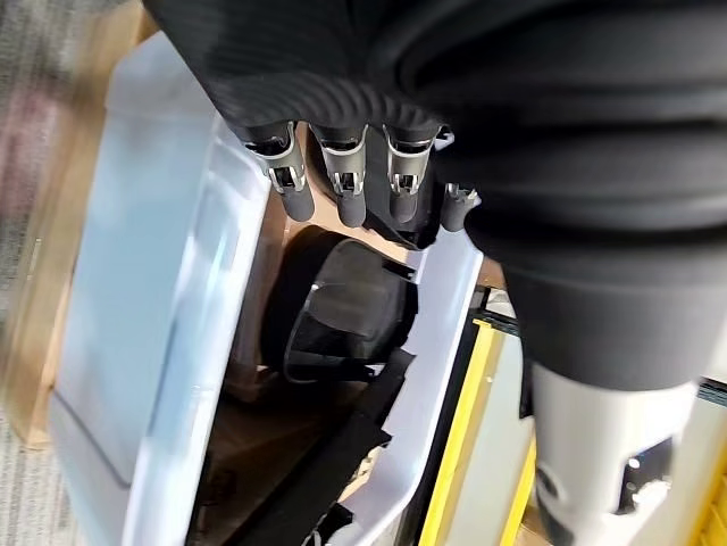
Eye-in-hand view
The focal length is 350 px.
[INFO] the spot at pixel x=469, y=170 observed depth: 6.1 cm
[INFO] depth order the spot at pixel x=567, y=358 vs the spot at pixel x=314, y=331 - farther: The spot at pixel x=314, y=331
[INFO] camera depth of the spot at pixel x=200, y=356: 17.3 cm
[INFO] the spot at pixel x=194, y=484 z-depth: 18.7 cm
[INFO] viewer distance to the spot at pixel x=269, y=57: 6.9 cm
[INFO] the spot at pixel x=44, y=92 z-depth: 35.8 cm
